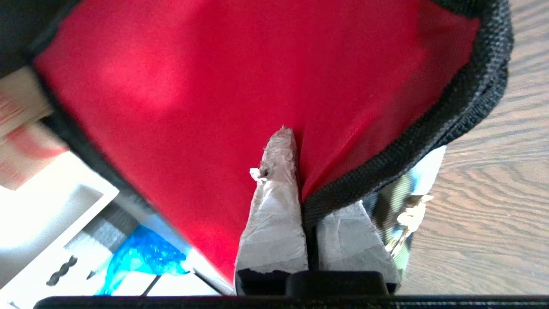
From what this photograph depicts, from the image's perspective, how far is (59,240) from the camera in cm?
62.6

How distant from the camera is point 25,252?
2.036 feet

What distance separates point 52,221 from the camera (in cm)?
68.1

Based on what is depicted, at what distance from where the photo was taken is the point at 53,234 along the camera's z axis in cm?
64.6
